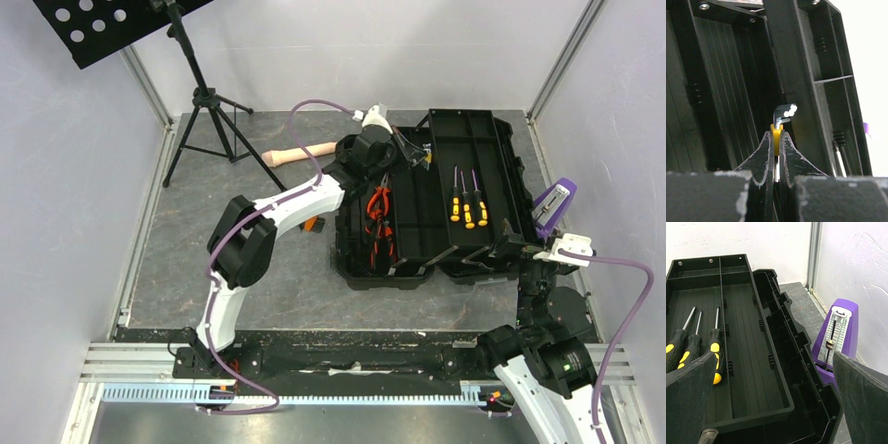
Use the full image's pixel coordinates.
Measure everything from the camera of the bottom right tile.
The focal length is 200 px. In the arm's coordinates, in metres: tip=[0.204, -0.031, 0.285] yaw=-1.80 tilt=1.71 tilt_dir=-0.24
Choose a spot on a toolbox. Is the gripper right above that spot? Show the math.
Toolbox: pixel (800, 356)
Going straight down, the gripper lands at: (778, 410)
Error right in the image ≈ 0.032 m
Error up in the image ≈ 0.099 m
Image right, in the arm's axes = (cos(yaw), sin(yaw)) = (cos(-1.80), sin(-1.80)) = (-0.227, -0.974)
Image up, in the arm's axes = (-sin(yaw), cos(yaw)) = (0.974, -0.227)
Move = error right · image right + error up · image up = 0.032 · (-0.227, -0.974) + 0.099 · (0.974, -0.227) = (0.089, -0.054) m
New position = tip + move = (0.204, -0.031) + (0.089, -0.054) = (0.293, -0.085) m
Length of the move = √(0.089² + (-0.054)²) = 0.104 m
Lined up (within 0.02 m)? 0.104 ≥ 0.02, so no
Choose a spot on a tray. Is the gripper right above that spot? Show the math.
Tray: pixel (705, 323)
Going straight down, the gripper lands at: (778, 410)
Error right in the image ≈ -0.110 m
Error up in the image ≈ 0.136 m
Image right, in the arm's axes = (cos(yaw), sin(yaw)) = (cos(-1.80), sin(-1.80)) = (-0.227, -0.974)
Image up, in the arm's axes = (-sin(yaw), cos(yaw)) = (0.974, -0.227)
Move = error right · image right + error up · image up = -0.110 · (-0.227, -0.974) + 0.136 · (0.974, -0.227) = (0.157, 0.076) m
New position = tip + move = (0.204, -0.031) + (0.157, 0.076) = (0.361, 0.045) m
Length of the move = √(0.157² + 0.076²) = 0.174 m
Lined up (within 0.02 m)? 0.174 ≥ 0.02, so no
